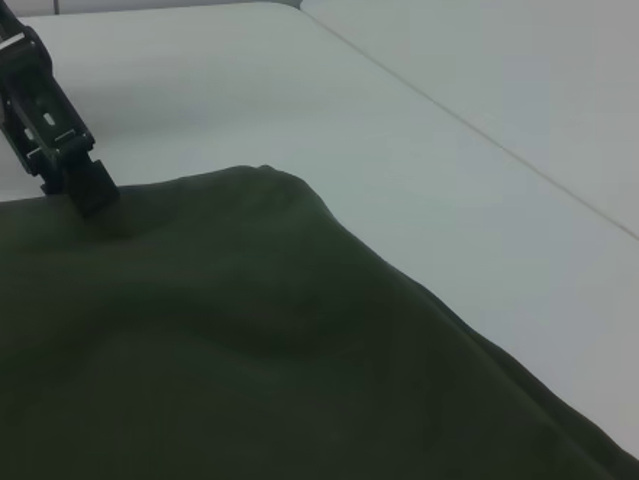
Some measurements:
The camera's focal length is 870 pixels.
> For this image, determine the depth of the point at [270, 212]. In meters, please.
About 0.449 meters
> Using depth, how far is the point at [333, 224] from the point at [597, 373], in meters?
About 0.146 meters
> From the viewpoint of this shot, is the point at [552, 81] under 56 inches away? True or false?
True
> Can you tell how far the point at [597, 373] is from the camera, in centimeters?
About 37.6 centimeters
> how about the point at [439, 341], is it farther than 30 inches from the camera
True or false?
False
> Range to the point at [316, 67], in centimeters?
About 65.7 centimeters
